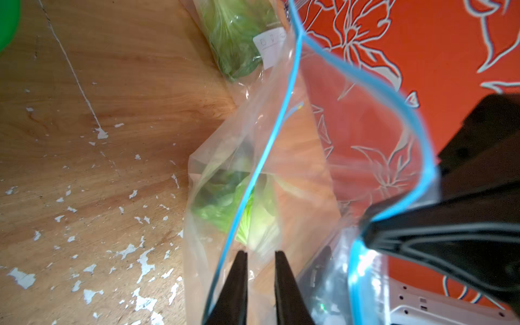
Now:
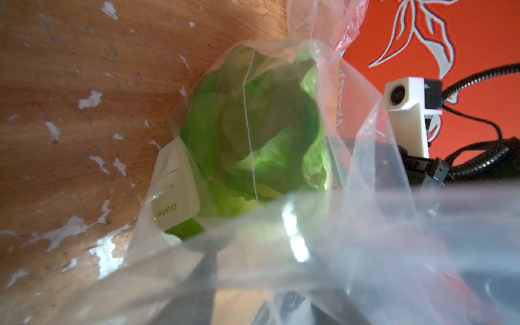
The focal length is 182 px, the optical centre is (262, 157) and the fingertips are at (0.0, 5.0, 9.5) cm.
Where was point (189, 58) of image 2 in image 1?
[175, 159]
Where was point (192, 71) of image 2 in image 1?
[177, 165]
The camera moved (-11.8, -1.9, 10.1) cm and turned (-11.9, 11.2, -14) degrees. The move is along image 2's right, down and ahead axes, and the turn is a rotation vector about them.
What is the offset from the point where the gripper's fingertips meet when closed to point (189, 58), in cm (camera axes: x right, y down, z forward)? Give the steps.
Same point in image 1: (175, 159)
Lens distortion: small
Corrected for the turn = (175, 159) rotated by (11.9, -11.2, 14) degrees = (130, 89)
Shift in x = 130 - 189 = -59 px
Pixels from centre = 130 - 262 = -132 px
Depth = (focal length * move right - pixels from centre * move ahead) / shift = (182 * (-11.8) - (-132) * 10.1) / (-59) = (-2147.6 - (-1333.2)) / (-59) = -814.4 / (-59) = 13.8 cm
Right of the camera ~ -5.6 cm
Down from the camera ~ -7.0 cm
Offset = (right, down, depth) - fingertips = (-5.6, -7.0, 13.8) - (0.0, 5.0, 9.5) = (-5.6, -12.0, 4.3) cm
Is that point where the fingertips would close? no
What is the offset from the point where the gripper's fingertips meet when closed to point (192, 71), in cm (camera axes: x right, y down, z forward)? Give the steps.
Same point in image 1: (177, 165)
Lens distortion: small
Corrected for the turn = (177, 165) rotated by (11.9, -11.2, 14) degrees = (131, 97)
Shift in x = 131 - 192 = -61 px
Pixels from centre = 131 - 262 = -131 px
Depth = (focal length * move right - pixels from centre * move ahead) / shift = (182 * (-11.8) - (-131) * 10.1) / (-61) = (-2147.6 - (-1323.1)) / (-61) = -824.5 / (-61) = 13.5 cm
Right of the camera ~ -5.2 cm
Down from the camera ~ -6.0 cm
Offset = (right, down, depth) - fingertips = (-5.2, -6.0, 13.5) - (0.0, 5.0, 9.5) = (-5.2, -11.0, 4.0) cm
Is that point where the fingertips would close? no
